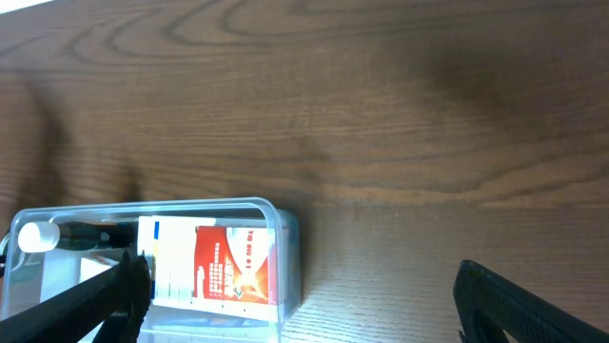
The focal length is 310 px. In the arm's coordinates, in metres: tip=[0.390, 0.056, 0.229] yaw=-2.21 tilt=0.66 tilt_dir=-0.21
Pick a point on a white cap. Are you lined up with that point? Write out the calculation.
White cap: pixel (39, 233)
Spot straight below the gripper: (372, 241)
Gap right in the image ≈ -0.312 m
Gap up in the image ≈ 0.005 m
Image right, in the arm's axes = (cos(yaw), sin(yaw)) = (cos(-2.21), sin(-2.21)) = (-0.597, -0.803)
Image up, in the arm's axes = (-sin(yaw), cos(yaw)) = (0.803, -0.597)
Move = gap right × image right + gap up × image up = -0.312 × (-0.597, -0.803) + 0.005 × (0.803, -0.597) = (0.190, 0.248) m
Goal = tip + move = (0.390, 0.056) + (0.190, 0.248) = (0.580, 0.304) m
Distance to move = √(0.190² + 0.248²) = 0.312 m
Lined up (within 0.02 m)? 0.312 ≥ 0.02, so no
